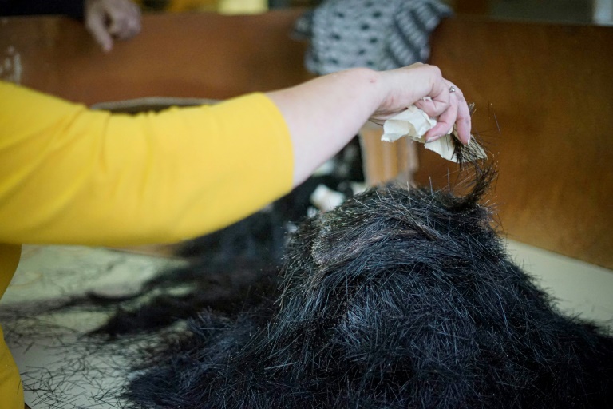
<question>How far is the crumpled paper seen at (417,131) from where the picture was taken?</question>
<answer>About 1.15 m from the camera.</answer>
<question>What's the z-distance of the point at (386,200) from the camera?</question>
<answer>Somewhere near 1.27 m.</answer>
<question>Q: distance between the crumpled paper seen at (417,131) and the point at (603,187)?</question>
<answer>I'd say 0.48 m.</answer>
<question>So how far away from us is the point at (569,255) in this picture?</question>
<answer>Close to 1.43 m.</answer>
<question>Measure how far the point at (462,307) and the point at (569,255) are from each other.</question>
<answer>0.34 m</answer>
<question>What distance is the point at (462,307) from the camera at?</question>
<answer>About 1.19 m from the camera.</answer>
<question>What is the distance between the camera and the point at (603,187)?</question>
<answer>Approximately 1.44 m.</answer>
